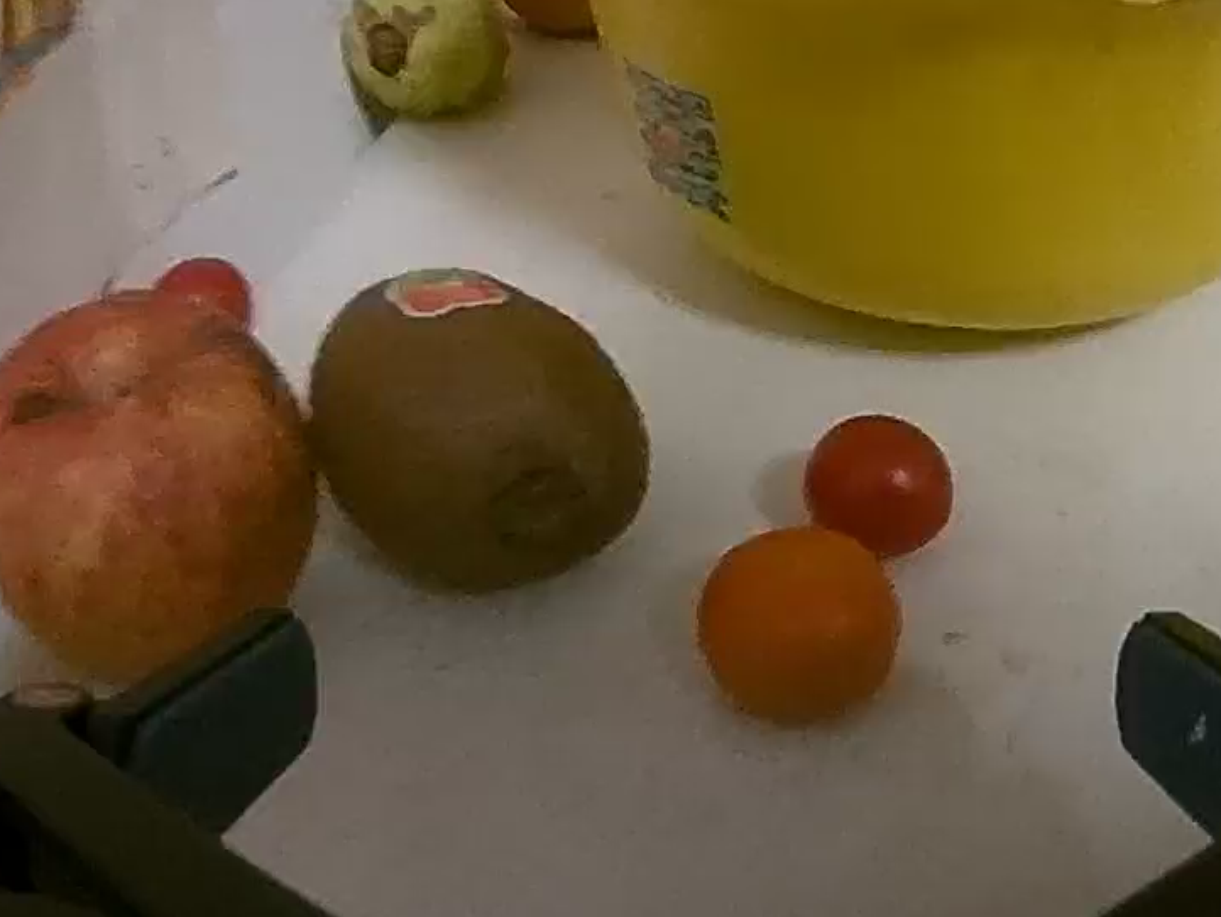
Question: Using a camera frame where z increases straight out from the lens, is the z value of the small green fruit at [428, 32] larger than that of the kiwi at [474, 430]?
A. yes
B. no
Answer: A.

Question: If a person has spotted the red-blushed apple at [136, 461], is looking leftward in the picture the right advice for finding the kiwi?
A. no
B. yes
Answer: A.

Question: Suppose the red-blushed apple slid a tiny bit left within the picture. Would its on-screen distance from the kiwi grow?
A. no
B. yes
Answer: B.

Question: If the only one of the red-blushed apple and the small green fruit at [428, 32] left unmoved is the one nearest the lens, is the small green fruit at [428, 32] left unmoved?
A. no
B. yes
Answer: A.

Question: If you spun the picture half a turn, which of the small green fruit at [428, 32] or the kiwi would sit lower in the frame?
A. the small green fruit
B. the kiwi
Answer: A.

